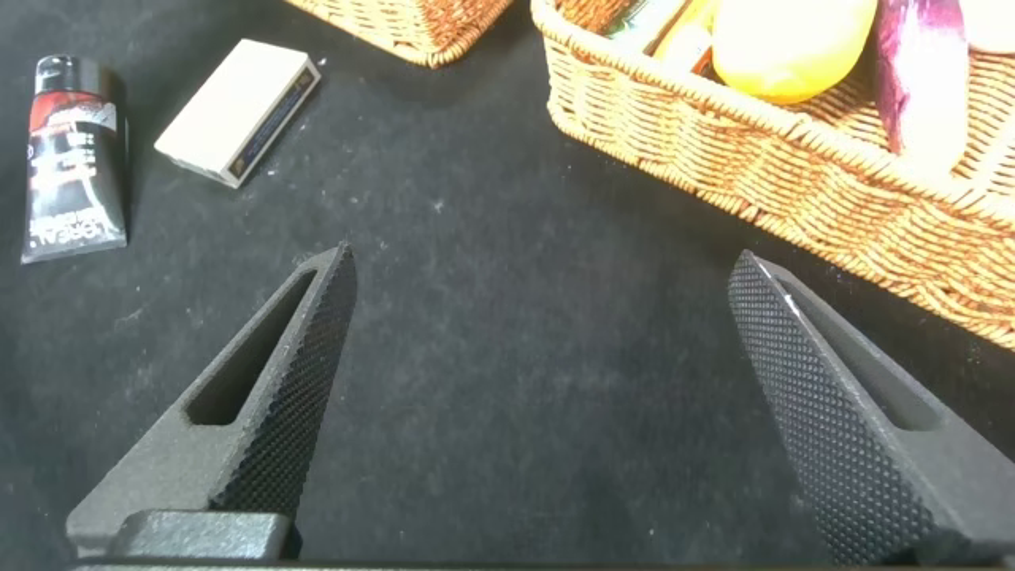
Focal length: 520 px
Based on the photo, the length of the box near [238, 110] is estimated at 10 cm.
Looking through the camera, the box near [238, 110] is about 31 cm away.
